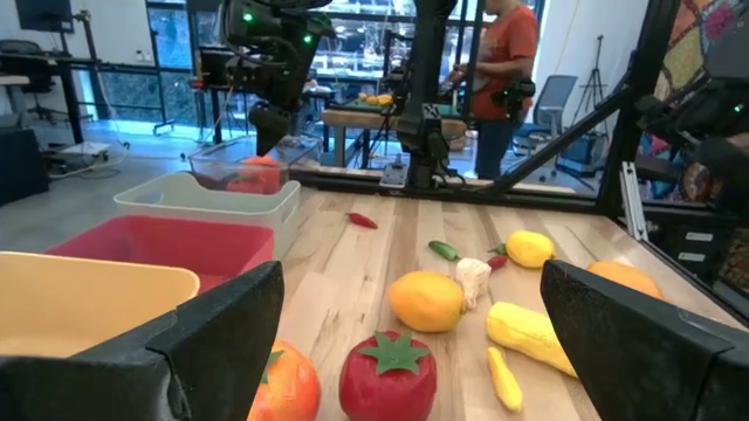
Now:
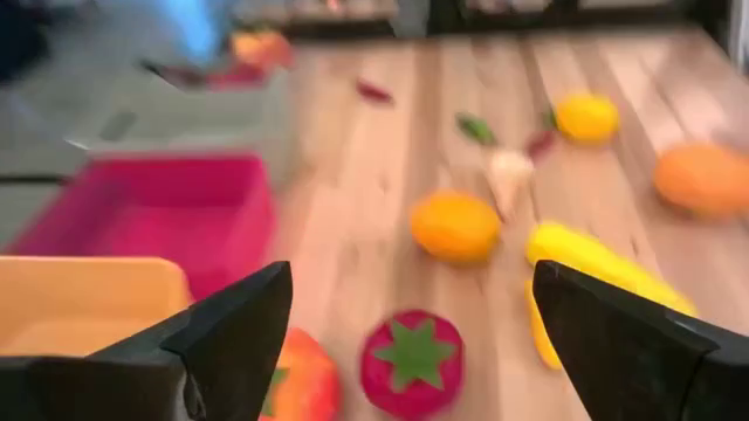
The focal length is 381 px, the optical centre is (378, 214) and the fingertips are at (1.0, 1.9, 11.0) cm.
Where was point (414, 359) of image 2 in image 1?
[395, 358]
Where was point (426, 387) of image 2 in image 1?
[407, 373]
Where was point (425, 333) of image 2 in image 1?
[403, 343]
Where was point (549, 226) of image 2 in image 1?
[504, 304]
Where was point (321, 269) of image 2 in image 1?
[306, 326]
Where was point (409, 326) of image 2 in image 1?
[390, 337]
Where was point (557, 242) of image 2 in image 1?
[511, 314]
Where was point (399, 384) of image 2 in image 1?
[382, 372]
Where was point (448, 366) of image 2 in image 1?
[424, 363]
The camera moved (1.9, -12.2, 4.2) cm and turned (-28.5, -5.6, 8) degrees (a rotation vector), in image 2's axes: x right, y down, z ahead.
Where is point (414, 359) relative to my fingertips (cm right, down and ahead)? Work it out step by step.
Same point in image 1: (395, 358)
Lens distortion: small
Corrected for the turn = (395, 358) rotated by (28.5, 5.6, -8) degrees = (437, 157)
Parallax in y = 157 - 359 = -202 px
Pixels from centre = 157 - 214 = -57 px
Depth = (focal length × move down - pixels from centre × move ahead) / parallax = (381 × (-12.2) - (-57) × 4.2) / (-202) = (-4648.2 - (-239.4)) / (-202) = -4408.8 / (-202) = 21.8 cm
Right of the camera = (x - centre x) × depth / focal length = (414 - 378) × 21.8 / 381 = 2.1 cm
Down from the camera = (y - centre y) × depth / focal length = (359 - 214) × 21.8 / 381 = 8.3 cm
From the fingertips = (right, down, depth) - fingertips = (2.1, 8.3, 21.8) - (1.0, 1.9, 11.0) = (1.1, 6.4, 10.8) cm
If I closed now, would that point be between the fingertips? no
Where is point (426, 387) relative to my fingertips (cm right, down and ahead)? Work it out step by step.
Same point in image 1: (407, 373)
Lens distortion: small
Corrected for the turn = (407, 373) rotated by (28.5, 5.6, -8) degrees = (450, 168)
Parallax in y = 168 - 387 = -219 px
Pixels from centre = 168 - 214 = -46 px
Depth = (focal length × move down - pixels from centre × move ahead) / parallax = (381 × (-12.2) - (-46) × 4.2) / (-219) = (-4648.2 - (-193.2)) / (-219) = -4455 / (-219) = 20.3 cm
Right of the camera = (x - centre x) × depth / focal length = (426 - 378) × 20.3 / 381 = 2.6 cm
Down from the camera = (y - centre y) × depth / focal length = (387 - 214) × 20.3 / 381 = 9.2 cm
From the fingertips = (right, down, depth) - fingertips = (2.6, 9.2, 20.3) - (1.0, 1.9, 11.0) = (1.6, 7.3, 9.3) cm
If I closed now, would that point be between the fingertips? no
